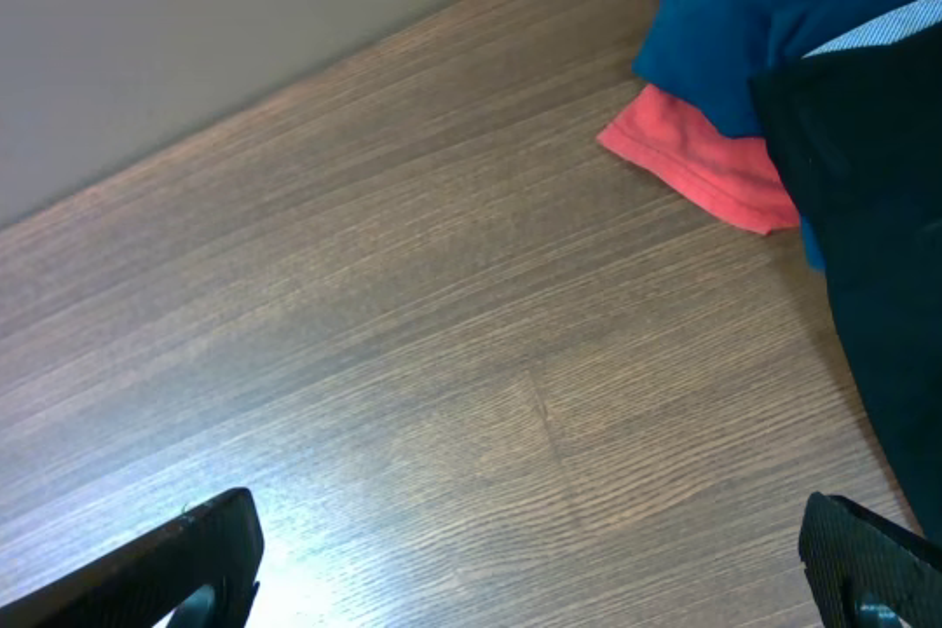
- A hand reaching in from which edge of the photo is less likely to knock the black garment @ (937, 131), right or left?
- Left.
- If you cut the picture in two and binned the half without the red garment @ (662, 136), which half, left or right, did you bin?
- Left.
